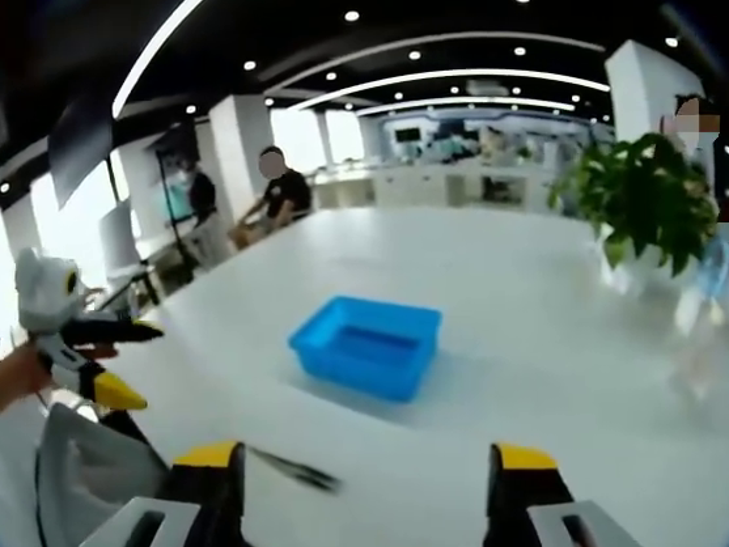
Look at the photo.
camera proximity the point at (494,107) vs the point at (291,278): the point at (291,278)
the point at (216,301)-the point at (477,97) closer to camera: the point at (216,301)
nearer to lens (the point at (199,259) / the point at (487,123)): the point at (199,259)
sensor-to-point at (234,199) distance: 12.6 ft
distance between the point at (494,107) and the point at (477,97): 1.2 ft
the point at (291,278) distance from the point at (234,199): 12.6 ft
